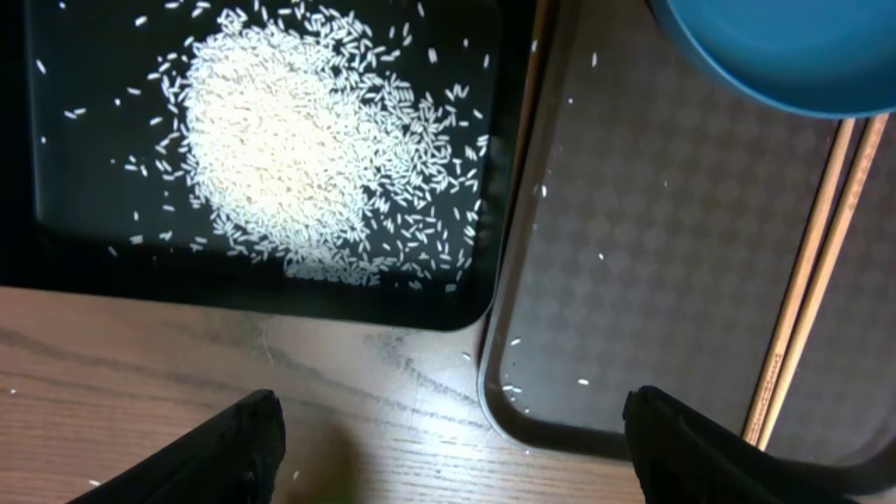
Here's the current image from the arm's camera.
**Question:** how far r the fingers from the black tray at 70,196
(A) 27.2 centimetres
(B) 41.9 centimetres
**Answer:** (A)

